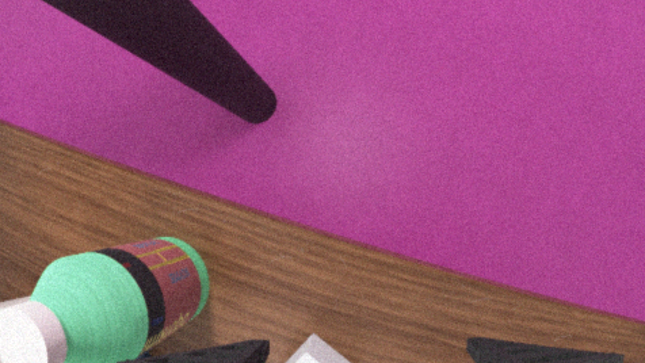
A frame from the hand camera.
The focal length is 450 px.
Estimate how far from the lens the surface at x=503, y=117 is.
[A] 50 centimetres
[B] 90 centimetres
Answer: B
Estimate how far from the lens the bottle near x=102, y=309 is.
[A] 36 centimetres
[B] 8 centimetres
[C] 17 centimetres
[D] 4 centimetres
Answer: C
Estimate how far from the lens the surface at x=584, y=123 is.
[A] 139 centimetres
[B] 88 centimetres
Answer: B
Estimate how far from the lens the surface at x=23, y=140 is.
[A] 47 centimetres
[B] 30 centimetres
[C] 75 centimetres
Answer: B
